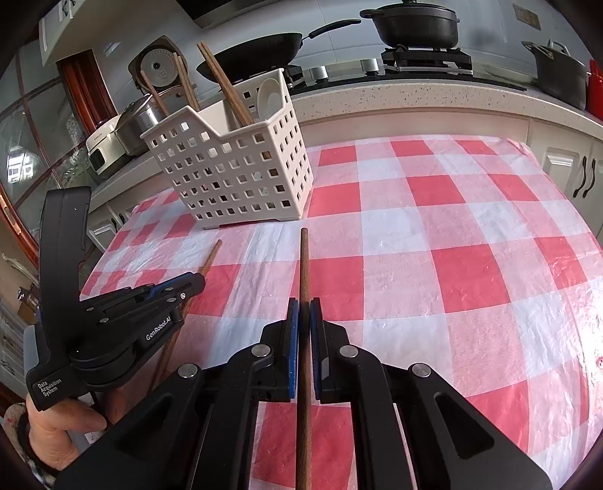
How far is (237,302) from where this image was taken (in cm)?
18.7

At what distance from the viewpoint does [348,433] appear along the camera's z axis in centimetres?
9.8

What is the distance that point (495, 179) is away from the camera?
0.20 metres

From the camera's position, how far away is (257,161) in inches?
7.71

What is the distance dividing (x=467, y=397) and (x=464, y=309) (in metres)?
0.06

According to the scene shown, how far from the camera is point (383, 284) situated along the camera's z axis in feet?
0.53

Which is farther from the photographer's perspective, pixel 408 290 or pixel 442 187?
pixel 442 187

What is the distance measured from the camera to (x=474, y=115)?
26.0cm

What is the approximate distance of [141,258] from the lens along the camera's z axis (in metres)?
0.29

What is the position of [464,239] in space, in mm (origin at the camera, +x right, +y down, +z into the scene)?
(138, -8, 163)

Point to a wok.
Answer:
(259, 46)

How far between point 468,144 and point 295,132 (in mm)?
274

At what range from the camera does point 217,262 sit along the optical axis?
0.23 metres

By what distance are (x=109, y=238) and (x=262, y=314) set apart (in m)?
0.92

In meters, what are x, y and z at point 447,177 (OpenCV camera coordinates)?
(0.170, -0.085, 0.226)

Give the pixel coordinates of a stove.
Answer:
(428,61)

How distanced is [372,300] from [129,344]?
0.508ft

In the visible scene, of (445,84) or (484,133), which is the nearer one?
(445,84)

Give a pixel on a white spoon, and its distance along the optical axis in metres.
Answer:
(269,99), 0.208 metres

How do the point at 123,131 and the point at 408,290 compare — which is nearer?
the point at 408,290
